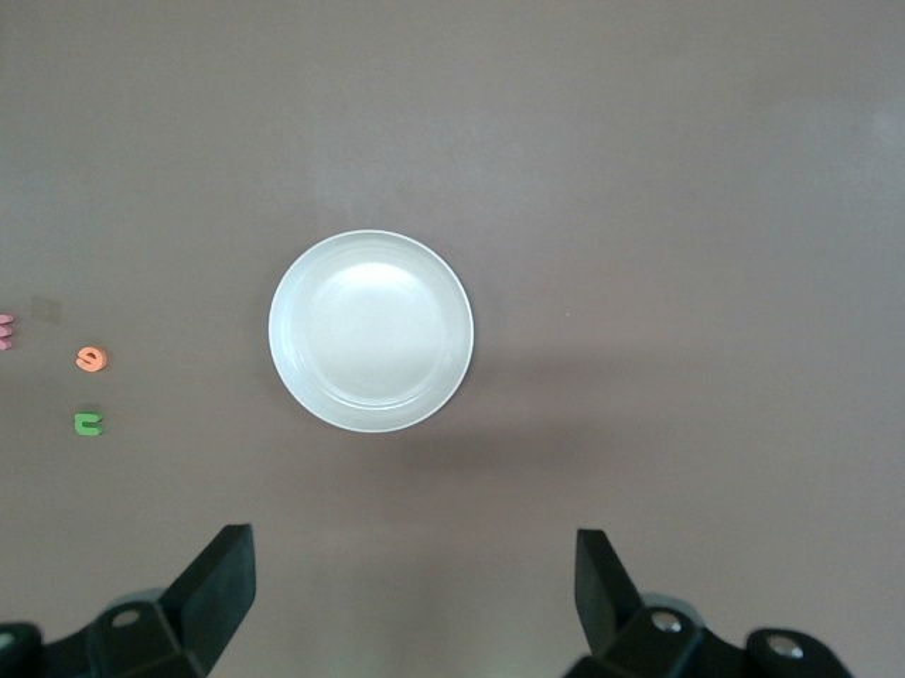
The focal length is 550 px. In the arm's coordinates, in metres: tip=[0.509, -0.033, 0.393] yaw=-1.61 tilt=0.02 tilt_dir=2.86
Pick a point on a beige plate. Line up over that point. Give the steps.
Beige plate: pixel (371, 331)
Going straight down, the gripper lands at: (443, 350)
Offset right in the image ~ -0.072 m
Offset up in the image ~ 0.020 m
Image right, in the arm's axes = (cos(yaw), sin(yaw)) = (cos(-1.61), sin(-1.61)) = (-0.039, -0.999)
Image up, in the arm's axes = (-sin(yaw), cos(yaw)) = (0.999, -0.039)
Move = offset right * image right + offset up * image up = -0.072 * (-0.039, -0.999) + 0.020 * (0.999, -0.039) = (0.023, 0.071) m
Goal = tip + move = (0.509, -0.033) + (0.023, 0.071) = (0.532, 0.038) m
Distance to move = sqrt(0.023**2 + 0.071**2) = 0.075 m
Lined up before moving (within 0.02 m)? 0.075 >= 0.02, so no
